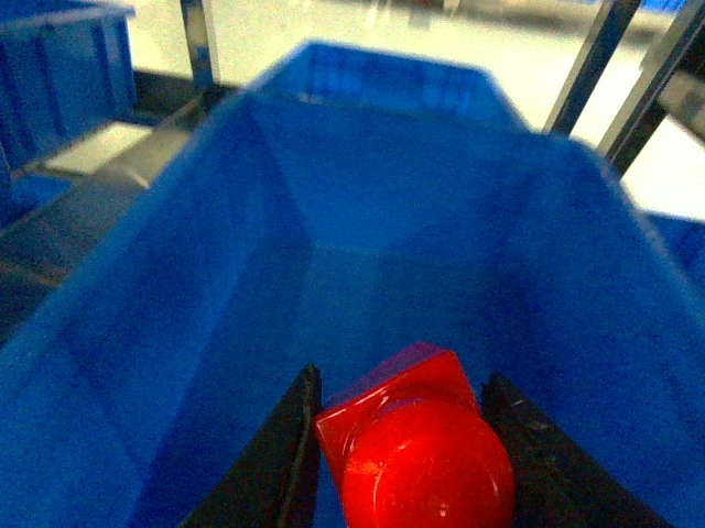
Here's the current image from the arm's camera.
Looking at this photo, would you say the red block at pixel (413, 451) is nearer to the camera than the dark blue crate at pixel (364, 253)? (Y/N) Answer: Y.
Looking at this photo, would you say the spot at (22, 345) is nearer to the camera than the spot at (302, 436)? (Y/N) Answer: N.
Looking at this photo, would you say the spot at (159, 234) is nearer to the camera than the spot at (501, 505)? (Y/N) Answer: N.
